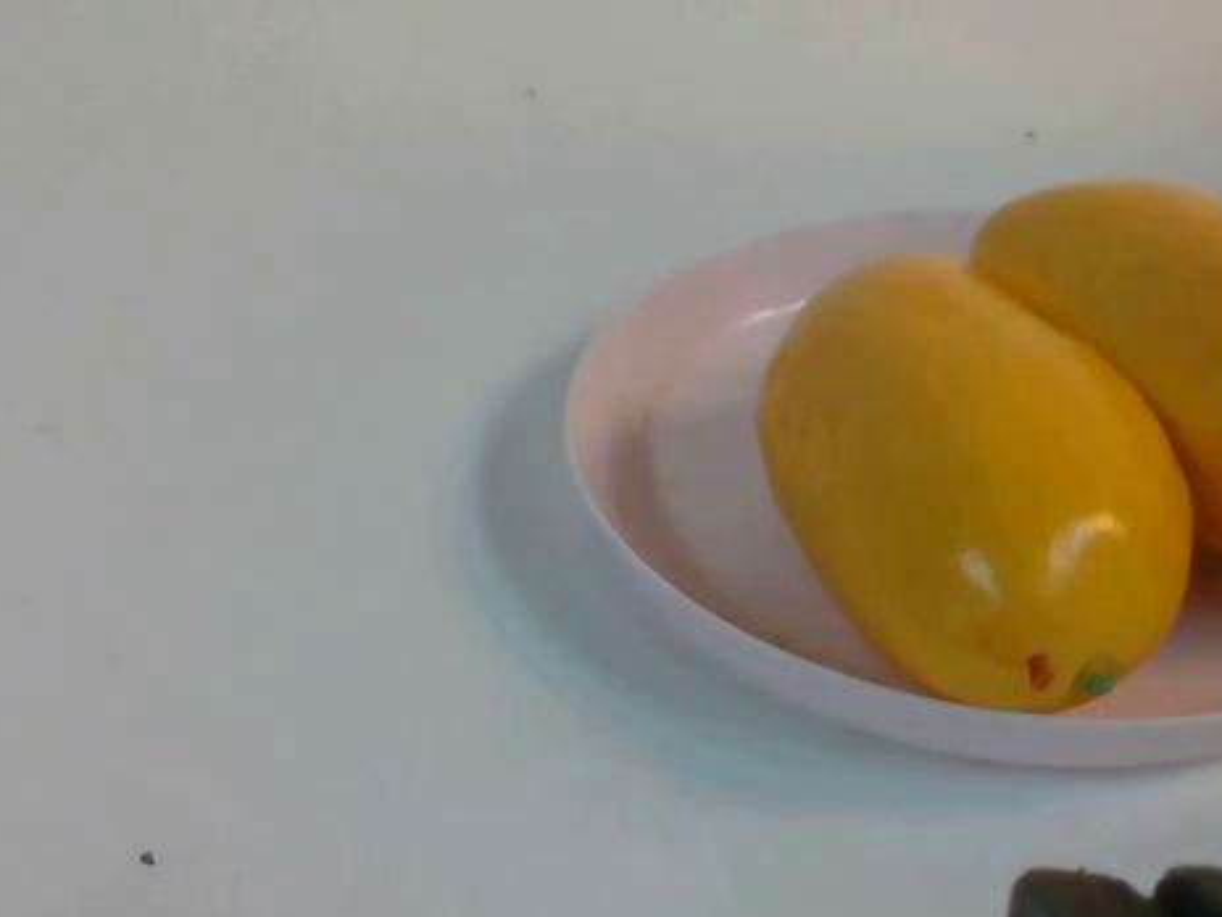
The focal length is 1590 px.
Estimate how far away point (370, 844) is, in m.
0.28
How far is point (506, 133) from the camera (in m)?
0.48
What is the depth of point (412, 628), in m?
0.32
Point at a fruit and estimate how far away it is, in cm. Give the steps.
Pixel: (981, 488)
Edge pixels: (847, 610), (1100, 357)
Span in pixels = √((1100 - 847)² + (610 - 357)²) = 358 px
Physical span ≈ 6.2 cm
Distance from the camera = focal length × physical span / span in pixels = 1590 × 6.2 / 358 = 27.5 cm
